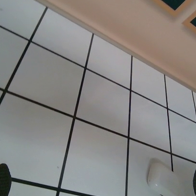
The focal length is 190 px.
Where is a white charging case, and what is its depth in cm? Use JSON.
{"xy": [162, 180], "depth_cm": 28.8}
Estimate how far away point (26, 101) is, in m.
0.254
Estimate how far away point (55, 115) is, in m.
0.266
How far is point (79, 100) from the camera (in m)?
0.299
